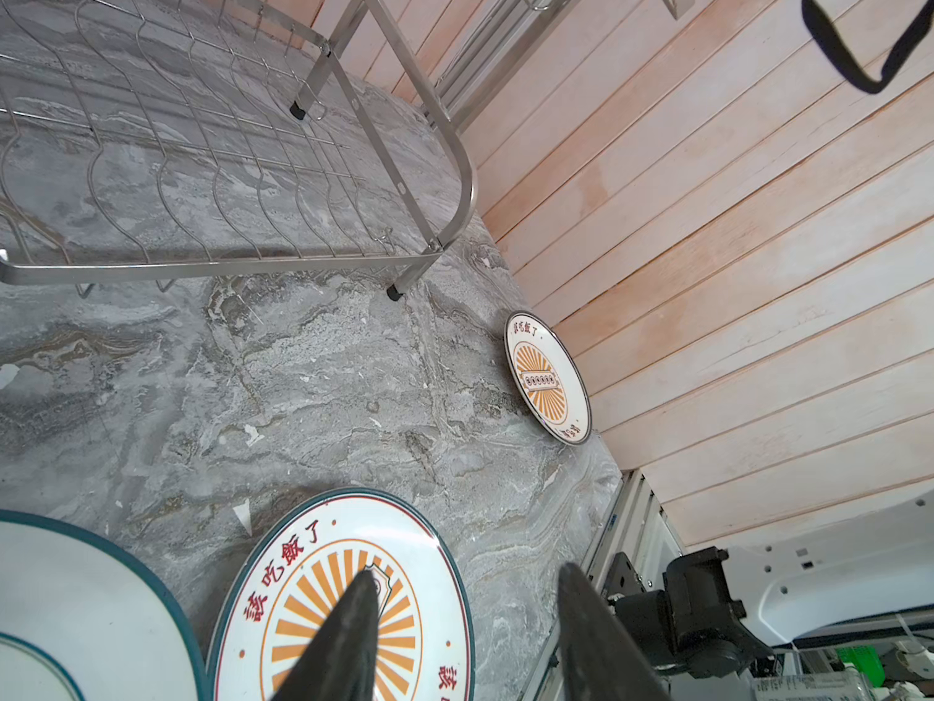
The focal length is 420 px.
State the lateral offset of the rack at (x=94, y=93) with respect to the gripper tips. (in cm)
left 27.0
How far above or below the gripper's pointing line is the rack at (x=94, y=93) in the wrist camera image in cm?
up 10.6
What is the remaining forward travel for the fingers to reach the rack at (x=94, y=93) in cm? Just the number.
28.2
